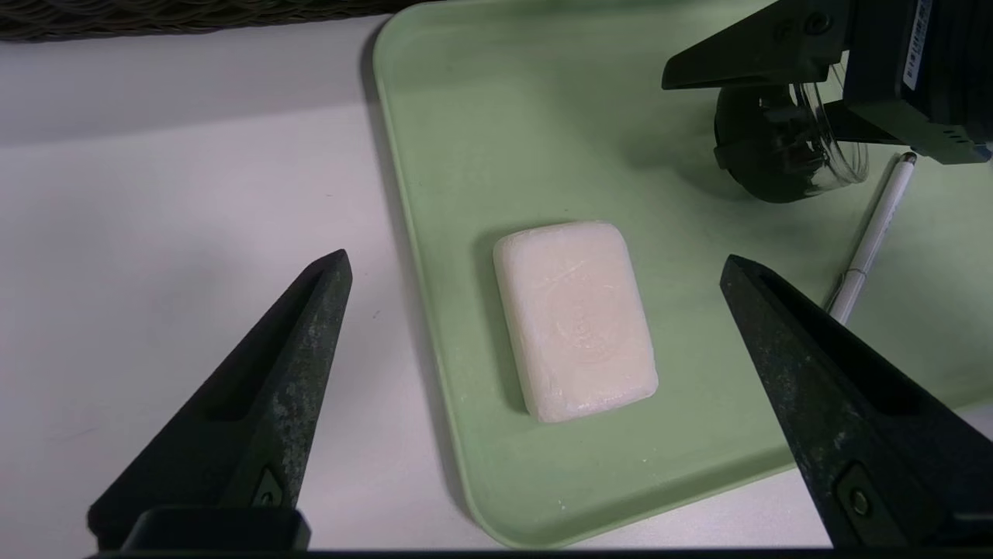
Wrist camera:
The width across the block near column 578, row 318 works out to 6.3 centimetres.
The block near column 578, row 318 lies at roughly 22.1 centimetres from the camera.
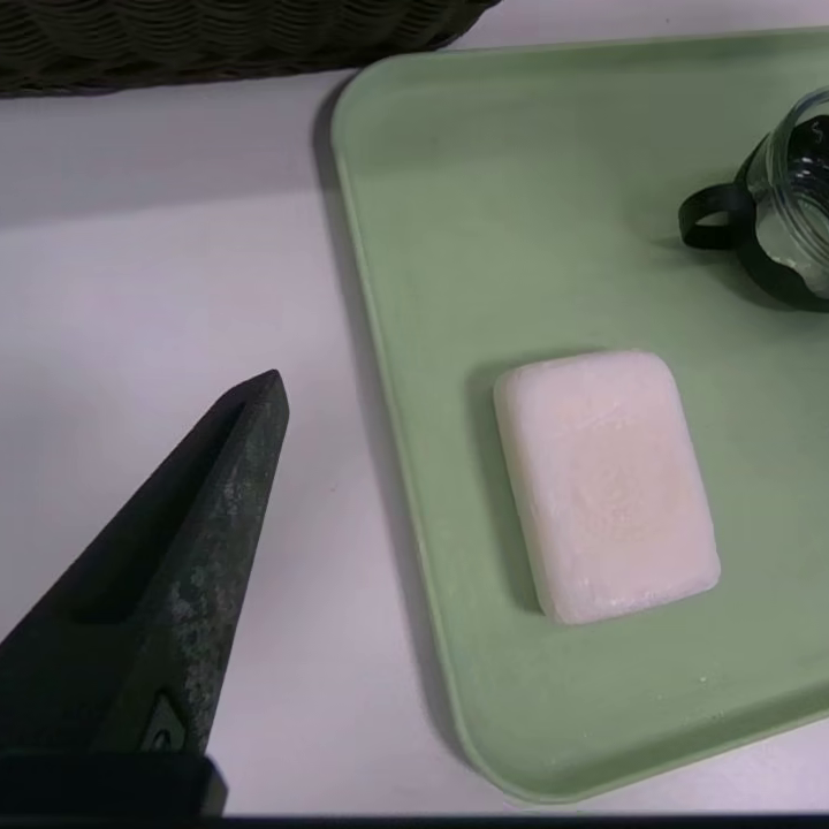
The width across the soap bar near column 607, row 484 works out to 6.2 centimetres.
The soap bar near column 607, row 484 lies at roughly 24.0 centimetres from the camera.
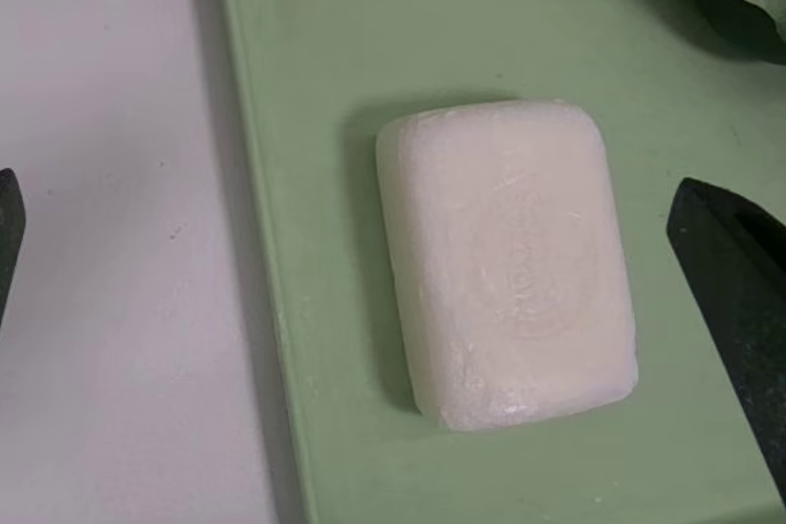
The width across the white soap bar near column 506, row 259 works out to 6.3 centimetres.
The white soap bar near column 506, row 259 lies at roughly 23.0 centimetres from the camera.
